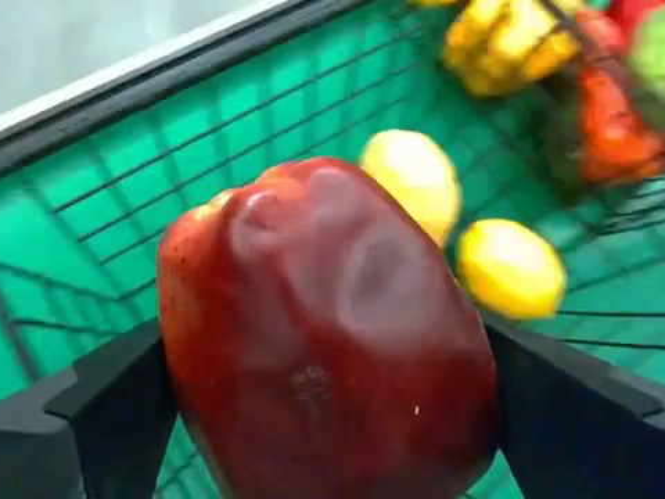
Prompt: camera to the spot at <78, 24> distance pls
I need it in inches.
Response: 49 in.

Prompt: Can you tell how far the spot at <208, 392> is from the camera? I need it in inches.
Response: 3 in.

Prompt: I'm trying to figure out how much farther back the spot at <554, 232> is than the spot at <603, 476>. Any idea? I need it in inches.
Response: 11 in.

